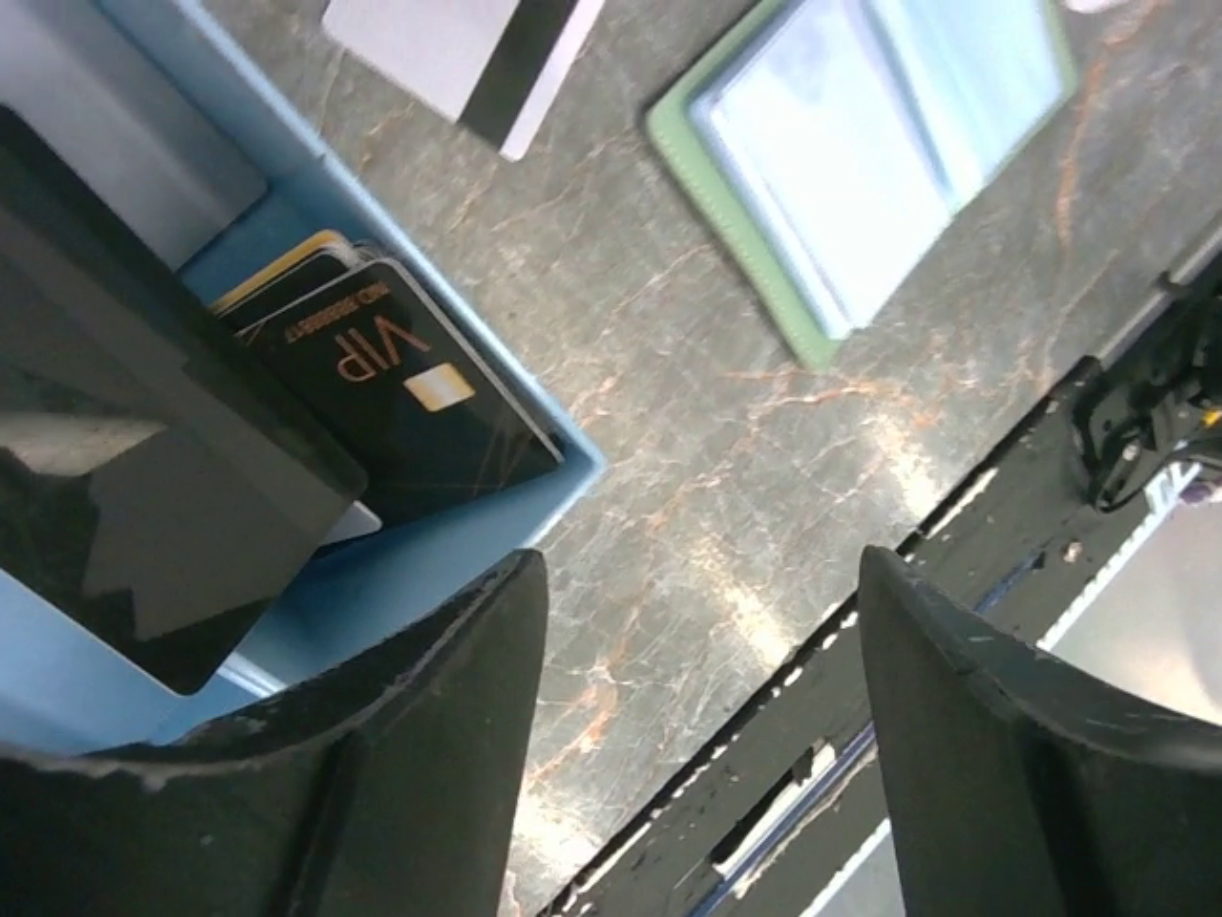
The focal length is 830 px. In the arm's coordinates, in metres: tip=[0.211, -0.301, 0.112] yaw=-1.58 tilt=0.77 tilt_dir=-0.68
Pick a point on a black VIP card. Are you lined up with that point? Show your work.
Black VIP card: at (361, 348)
Spot straight below the gripper: (509, 429)
Offset right in the picture ≈ -0.045 m
Offset up in the picture ≈ 0.038 m
Picture right, in the arm's axes = (cos(yaw), sin(yaw)) = (cos(-1.58), sin(-1.58)) = (-0.009, -1.000)
Picture up, in the arm's axes = (-sin(yaw), cos(yaw)) = (1.000, -0.009)
Move = offset right * picture right + offset up * picture up = -0.045 * (-0.009, -1.000) + 0.038 * (1.000, -0.009) = (0.038, 0.045) m
Goal = tip + move = (0.211, -0.301) + (0.038, 0.045) = (0.249, -0.256) m
Distance to move = sqrt(0.038^2 + 0.045^2) = 0.059 m
Lined up (within 0.02 m)? 0.059 >= 0.02, so no
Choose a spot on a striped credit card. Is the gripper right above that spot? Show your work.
Striped credit card: at (480, 56)
Spot straight below the gripper: (509, 429)
Offset right in the picture ≈ -0.001 m
Offset up in the picture ≈ 0.097 m
Picture right, in the arm's axes = (cos(yaw), sin(yaw)) = (cos(-1.58), sin(-1.58)) = (-0.009, -1.000)
Picture up, in the arm's axes = (-sin(yaw), cos(yaw)) = (1.000, -0.009)
Move = offset right * picture right + offset up * picture up = -0.001 * (-0.009, -1.000) + 0.097 * (1.000, -0.009) = (0.097, 0.000) m
Goal = tip + move = (0.211, -0.301) + (0.097, 0.000) = (0.308, -0.301) m
Distance to move = sqrt(0.097^2 + 0.000^2) = 0.097 m
Lined up (within 0.02 m)? 0.097 >= 0.02, so no
